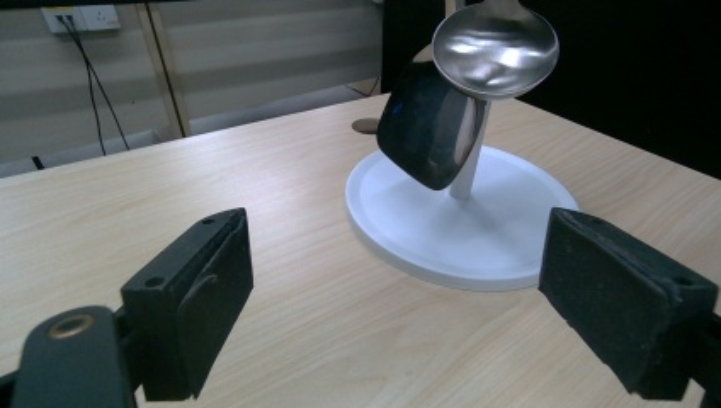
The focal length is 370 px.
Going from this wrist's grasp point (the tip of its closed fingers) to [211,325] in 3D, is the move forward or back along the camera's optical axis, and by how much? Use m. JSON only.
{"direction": "back", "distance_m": 0.040}

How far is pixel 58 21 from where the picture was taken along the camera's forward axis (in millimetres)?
1027

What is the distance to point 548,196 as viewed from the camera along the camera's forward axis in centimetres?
34.1

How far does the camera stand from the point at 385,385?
0.208 metres

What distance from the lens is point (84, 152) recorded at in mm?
1323

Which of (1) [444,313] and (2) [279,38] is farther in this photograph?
(2) [279,38]

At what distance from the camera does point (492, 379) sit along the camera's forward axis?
212 mm

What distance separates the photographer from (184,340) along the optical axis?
64 millimetres

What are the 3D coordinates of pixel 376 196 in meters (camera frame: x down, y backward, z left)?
(-0.007, -0.338, -0.014)

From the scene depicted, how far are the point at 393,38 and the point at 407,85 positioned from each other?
4.285 feet

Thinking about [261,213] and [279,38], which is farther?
[279,38]

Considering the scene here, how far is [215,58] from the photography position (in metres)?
1.350

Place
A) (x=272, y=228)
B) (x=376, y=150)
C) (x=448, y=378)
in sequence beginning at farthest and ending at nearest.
(x=376, y=150), (x=272, y=228), (x=448, y=378)

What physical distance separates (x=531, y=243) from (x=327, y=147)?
24.4 cm

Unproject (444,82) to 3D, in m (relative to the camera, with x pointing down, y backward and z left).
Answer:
(-0.082, -0.246, -0.056)

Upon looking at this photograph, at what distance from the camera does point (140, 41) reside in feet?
3.873

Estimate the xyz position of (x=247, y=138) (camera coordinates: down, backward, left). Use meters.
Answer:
(-0.079, -0.443, 0.136)

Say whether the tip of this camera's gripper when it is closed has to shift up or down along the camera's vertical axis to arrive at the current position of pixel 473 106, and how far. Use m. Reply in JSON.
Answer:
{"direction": "up", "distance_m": 0.071}

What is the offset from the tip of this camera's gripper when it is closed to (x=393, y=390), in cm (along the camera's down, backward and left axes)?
(9.7, -9.3, -0.9)

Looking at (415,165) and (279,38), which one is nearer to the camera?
(415,165)

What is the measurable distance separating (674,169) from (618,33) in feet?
1.847

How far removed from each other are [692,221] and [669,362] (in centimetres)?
37.7

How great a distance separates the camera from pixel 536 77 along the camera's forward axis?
20.4 centimetres

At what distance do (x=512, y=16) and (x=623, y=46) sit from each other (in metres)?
0.800

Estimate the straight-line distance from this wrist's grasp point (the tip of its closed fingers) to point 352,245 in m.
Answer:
0.188

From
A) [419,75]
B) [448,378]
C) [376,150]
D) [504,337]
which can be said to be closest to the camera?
[448,378]

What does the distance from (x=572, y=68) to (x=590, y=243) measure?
1.020 m
